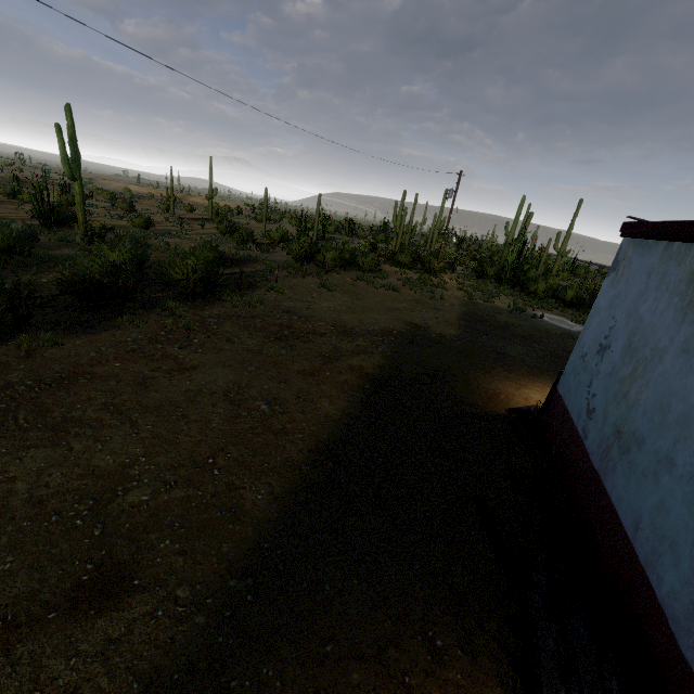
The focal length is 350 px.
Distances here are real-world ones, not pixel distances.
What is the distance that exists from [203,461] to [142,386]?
2.63 meters

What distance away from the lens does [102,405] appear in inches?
237

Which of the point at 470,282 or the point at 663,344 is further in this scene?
the point at 470,282

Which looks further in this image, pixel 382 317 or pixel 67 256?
pixel 67 256

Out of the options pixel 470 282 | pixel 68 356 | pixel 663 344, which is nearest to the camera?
pixel 663 344

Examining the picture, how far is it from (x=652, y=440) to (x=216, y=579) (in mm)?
5069

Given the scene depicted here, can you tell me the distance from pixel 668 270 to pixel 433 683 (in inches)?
220

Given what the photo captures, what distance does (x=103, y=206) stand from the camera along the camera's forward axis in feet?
168

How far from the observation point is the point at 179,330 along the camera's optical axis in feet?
32.4

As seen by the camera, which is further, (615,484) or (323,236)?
(323,236)

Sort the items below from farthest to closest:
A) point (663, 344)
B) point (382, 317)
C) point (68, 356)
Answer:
point (382, 317) > point (68, 356) > point (663, 344)

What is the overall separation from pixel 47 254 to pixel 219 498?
711 inches

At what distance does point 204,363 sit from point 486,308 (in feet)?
57.3

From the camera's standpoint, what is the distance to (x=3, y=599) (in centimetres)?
315

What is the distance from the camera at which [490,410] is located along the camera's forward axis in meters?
7.96

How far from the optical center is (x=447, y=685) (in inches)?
121

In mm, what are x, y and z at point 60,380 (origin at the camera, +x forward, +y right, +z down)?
(6609, -5463, 630)

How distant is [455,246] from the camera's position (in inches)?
2571

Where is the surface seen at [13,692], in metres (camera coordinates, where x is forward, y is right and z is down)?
(2.61, -2.51, 2.60)

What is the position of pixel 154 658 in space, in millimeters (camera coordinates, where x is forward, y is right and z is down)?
(2922, -1621, 2625)

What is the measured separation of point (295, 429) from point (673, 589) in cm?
493

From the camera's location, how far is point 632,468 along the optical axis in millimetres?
4211

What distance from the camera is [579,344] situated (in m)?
7.01
